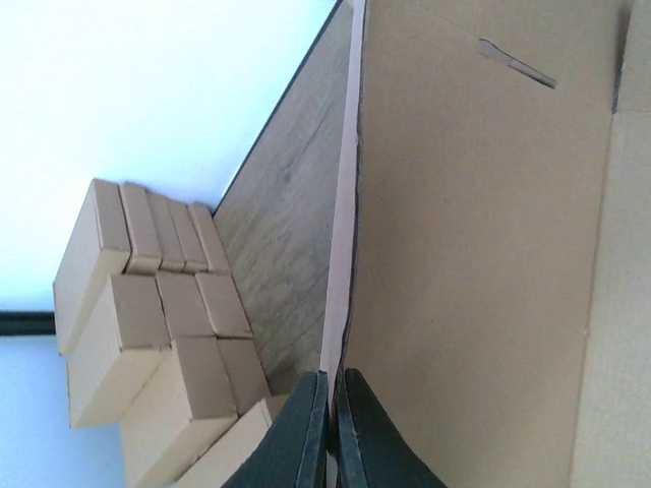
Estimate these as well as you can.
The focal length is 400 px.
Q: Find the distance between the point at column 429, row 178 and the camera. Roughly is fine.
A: 155 mm
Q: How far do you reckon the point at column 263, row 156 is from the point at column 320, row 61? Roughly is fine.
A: 140 mm
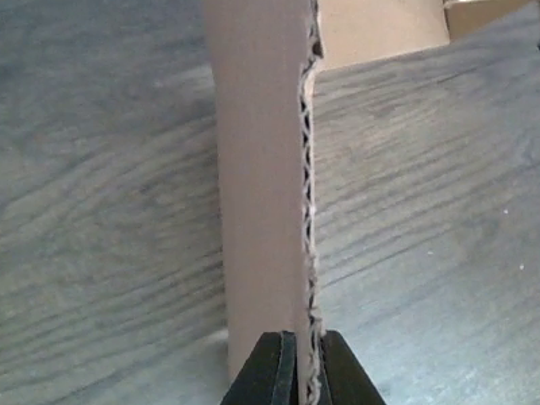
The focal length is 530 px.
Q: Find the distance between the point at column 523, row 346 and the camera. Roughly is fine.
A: 438 mm
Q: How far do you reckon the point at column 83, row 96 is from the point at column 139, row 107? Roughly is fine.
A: 43 mm
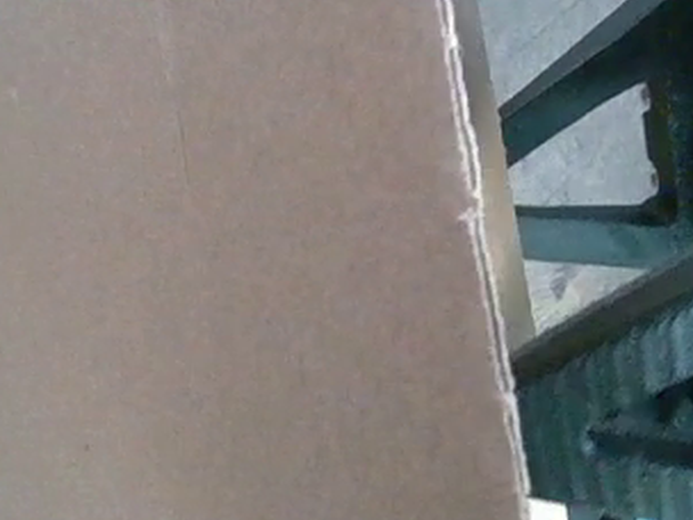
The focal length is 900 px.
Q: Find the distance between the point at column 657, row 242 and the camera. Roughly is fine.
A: 202 mm
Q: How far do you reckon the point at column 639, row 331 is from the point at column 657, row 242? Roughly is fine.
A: 105 mm
